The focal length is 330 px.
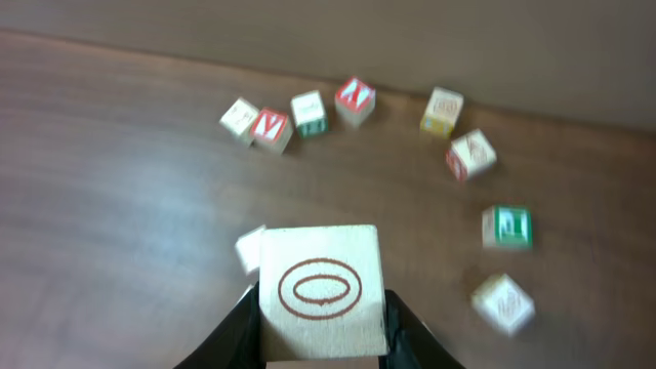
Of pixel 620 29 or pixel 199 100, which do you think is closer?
pixel 620 29

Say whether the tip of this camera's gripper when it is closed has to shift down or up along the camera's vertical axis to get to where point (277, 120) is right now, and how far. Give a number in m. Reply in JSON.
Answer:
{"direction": "up", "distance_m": 0.098}

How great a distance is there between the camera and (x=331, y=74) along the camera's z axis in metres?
0.364

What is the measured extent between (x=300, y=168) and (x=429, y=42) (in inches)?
6.61

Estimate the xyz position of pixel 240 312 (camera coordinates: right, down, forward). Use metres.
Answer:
(-0.019, 0.030, 0.076)

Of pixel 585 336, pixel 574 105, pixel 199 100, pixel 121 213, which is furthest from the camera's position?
pixel 199 100

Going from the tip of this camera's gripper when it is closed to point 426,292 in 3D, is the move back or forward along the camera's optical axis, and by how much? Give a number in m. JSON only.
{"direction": "forward", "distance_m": 0.204}

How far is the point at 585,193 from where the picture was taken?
309 mm

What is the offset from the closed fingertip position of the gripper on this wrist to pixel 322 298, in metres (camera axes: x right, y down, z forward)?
(0.000, -0.008, -0.016)

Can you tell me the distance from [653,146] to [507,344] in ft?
0.777

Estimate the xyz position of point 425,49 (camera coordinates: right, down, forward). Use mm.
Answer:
(90, -120, 295)

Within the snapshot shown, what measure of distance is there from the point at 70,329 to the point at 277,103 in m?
0.309

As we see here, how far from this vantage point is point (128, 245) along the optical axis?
34.1 cm

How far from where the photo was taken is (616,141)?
0.320m

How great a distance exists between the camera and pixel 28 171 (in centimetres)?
38.0

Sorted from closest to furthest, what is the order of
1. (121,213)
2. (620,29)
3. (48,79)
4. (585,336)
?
(620,29) < (585,336) < (121,213) < (48,79)

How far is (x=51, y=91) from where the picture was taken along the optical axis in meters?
0.410

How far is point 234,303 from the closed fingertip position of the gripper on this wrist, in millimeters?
247

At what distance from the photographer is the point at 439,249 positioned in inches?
12.12

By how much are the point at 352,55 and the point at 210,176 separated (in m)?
0.192

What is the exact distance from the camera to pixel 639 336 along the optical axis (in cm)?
27.2

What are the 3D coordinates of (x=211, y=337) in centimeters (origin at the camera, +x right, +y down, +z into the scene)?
(-2.2, 3.0, 6.5)

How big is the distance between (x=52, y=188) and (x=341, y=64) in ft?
1.146

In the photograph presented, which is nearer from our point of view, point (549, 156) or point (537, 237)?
point (537, 237)

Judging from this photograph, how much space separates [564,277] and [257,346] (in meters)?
0.313

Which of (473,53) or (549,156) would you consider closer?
(473,53)

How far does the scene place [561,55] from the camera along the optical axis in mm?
263
